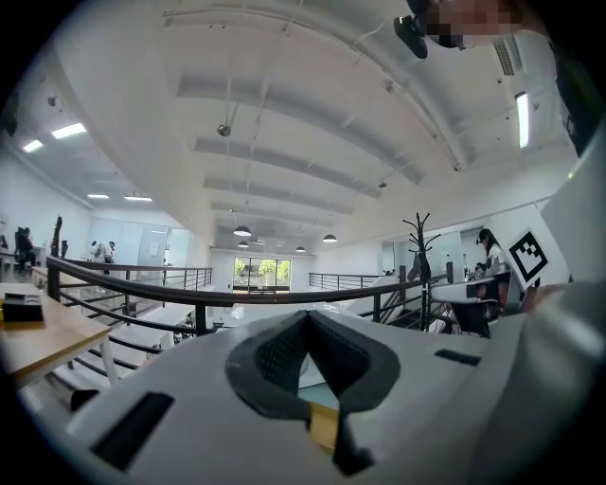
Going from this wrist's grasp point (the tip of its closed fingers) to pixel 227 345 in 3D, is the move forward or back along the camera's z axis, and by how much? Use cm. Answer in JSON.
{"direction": "back", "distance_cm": 5.3}

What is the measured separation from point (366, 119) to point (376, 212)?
3.462 meters

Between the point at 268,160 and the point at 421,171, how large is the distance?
4178 millimetres

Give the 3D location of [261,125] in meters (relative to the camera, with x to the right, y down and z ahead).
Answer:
(-0.832, -2.255, 2.277)

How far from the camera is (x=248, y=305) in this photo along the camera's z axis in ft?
1.843

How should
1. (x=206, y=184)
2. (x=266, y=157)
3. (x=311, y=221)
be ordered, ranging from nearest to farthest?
(x=266, y=157)
(x=206, y=184)
(x=311, y=221)

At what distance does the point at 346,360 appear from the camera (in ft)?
0.210

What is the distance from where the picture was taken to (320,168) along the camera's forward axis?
362.6 cm

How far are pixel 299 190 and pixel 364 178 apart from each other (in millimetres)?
2037

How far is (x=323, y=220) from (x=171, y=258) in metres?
5.778

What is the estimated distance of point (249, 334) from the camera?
6.8 centimetres

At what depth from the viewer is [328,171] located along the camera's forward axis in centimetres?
376.5

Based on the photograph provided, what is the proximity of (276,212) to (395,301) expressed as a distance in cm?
507.8

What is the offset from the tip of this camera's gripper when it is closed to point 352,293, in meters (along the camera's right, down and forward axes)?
(0.380, 0.368, 0.976)

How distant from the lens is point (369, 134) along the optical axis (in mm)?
2364

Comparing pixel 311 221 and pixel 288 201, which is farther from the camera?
pixel 311 221

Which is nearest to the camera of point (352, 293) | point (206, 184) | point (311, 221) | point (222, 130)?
point (352, 293)

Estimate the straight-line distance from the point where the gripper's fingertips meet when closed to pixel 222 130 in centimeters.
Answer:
232.8

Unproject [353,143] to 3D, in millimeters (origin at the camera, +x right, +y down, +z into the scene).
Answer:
(966, -1929, 2421)

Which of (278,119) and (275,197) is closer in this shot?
(278,119)

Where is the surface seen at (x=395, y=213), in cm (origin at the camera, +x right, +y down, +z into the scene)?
(311.2, -94.8, 439.2)

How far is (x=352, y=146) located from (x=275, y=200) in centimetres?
300.8

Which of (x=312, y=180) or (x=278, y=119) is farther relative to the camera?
(x=312, y=180)

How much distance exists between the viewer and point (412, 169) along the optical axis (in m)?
3.121

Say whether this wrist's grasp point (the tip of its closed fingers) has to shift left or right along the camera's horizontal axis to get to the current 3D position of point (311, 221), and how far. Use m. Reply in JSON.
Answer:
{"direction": "right", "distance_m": 0.301}

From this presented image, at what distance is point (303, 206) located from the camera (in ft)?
16.832

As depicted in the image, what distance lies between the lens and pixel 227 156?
2871 millimetres
